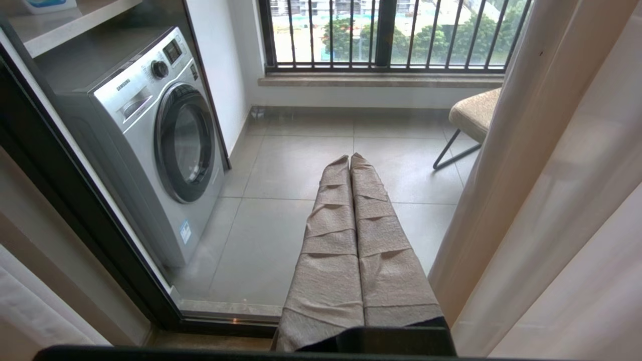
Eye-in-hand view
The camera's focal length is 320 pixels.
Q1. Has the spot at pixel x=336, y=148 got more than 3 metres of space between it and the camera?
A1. No.

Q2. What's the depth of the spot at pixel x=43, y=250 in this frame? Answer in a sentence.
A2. The spot at pixel x=43, y=250 sits 0.72 metres from the camera.

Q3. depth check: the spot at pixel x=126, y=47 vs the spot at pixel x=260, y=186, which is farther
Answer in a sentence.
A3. Comparing the spot at pixel x=260, y=186 and the spot at pixel x=126, y=47, the more distant object is the spot at pixel x=260, y=186.

